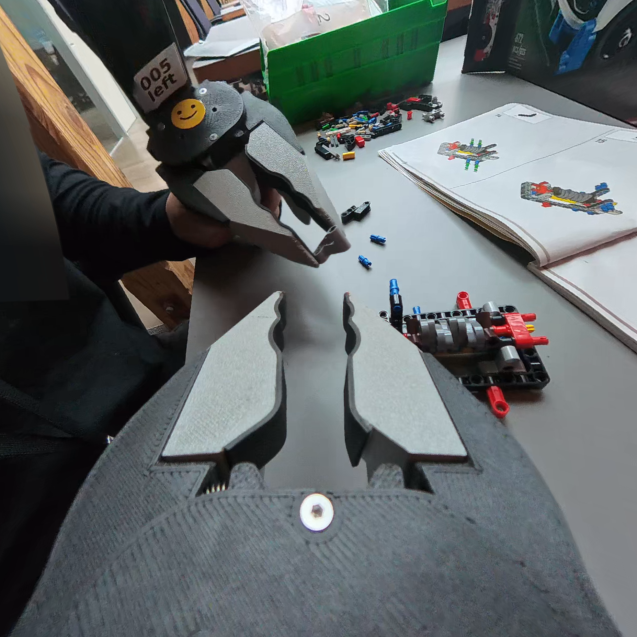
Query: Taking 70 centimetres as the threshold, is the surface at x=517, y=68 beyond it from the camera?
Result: No.
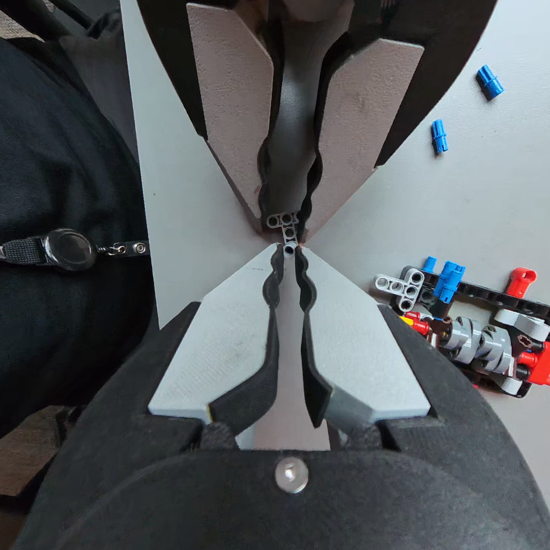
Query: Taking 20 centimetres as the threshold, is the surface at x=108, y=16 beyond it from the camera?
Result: Yes.
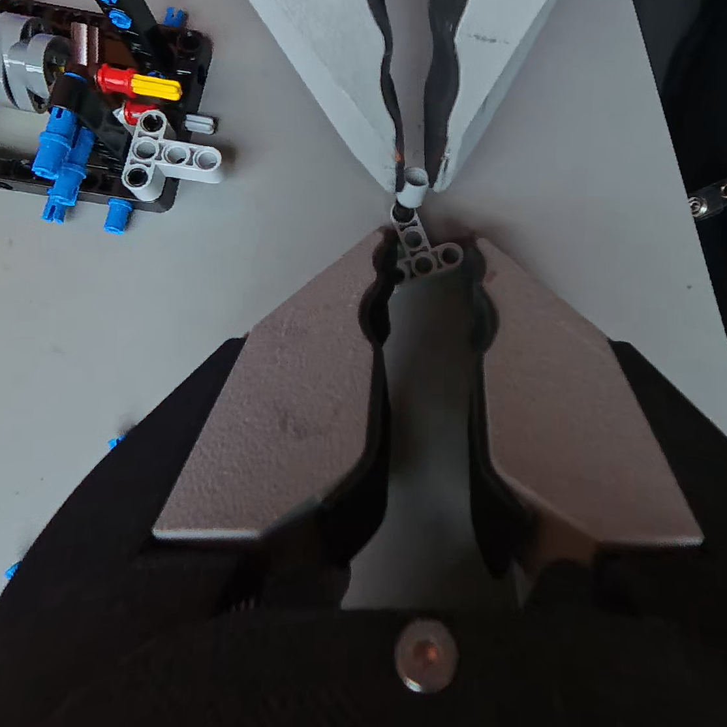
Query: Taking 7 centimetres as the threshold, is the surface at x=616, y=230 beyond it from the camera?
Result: Yes.
